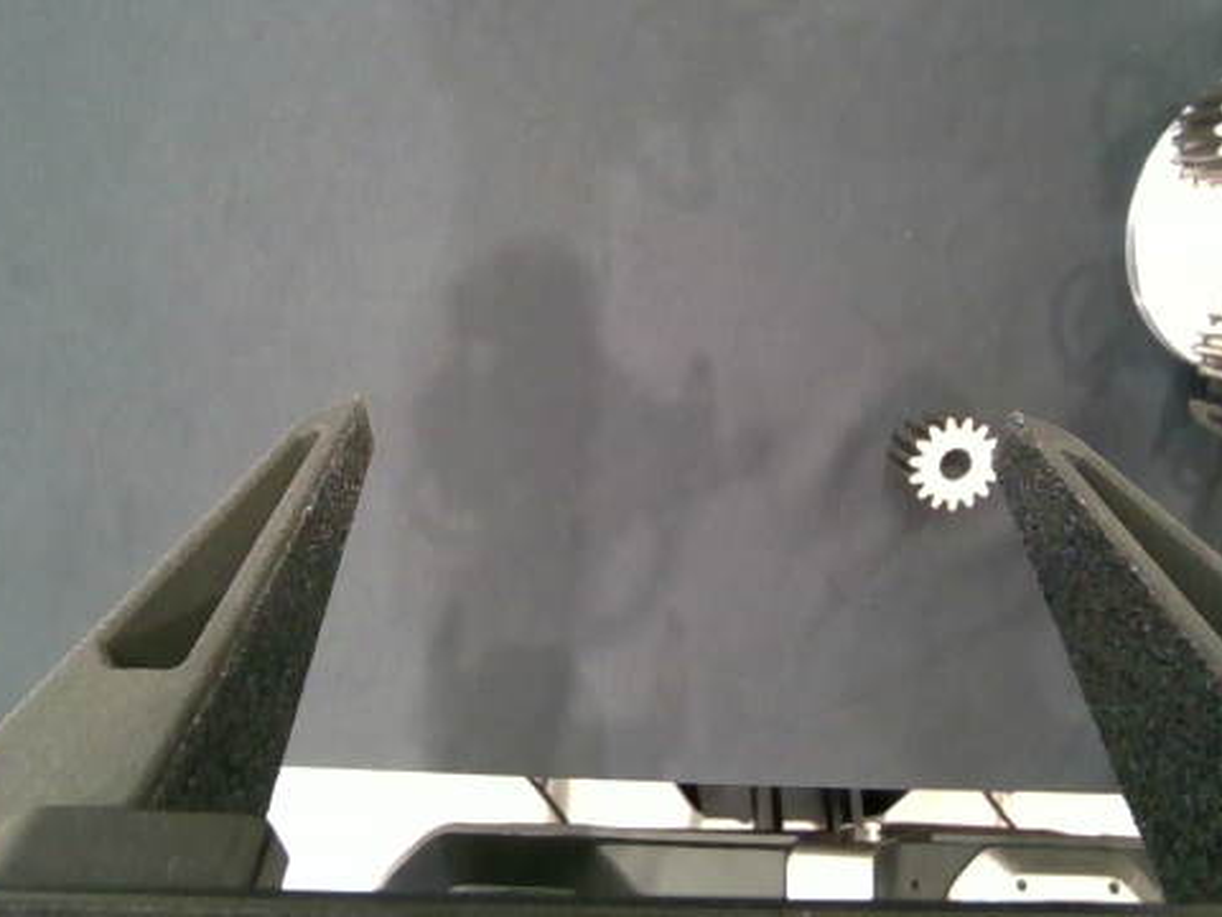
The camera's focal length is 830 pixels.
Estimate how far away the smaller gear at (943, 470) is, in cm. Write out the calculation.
Actual size ≈ 4.0 cm
Opposite edges: (943, 419), (943, 508)
Size in pixels = 508 - 419 = 89 px
Depth = focal length * actual size / size in pixels = 830 * 4.0 / 89 = 37.3 cm
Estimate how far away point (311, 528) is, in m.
0.103
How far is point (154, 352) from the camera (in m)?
0.353
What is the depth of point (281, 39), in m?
0.329
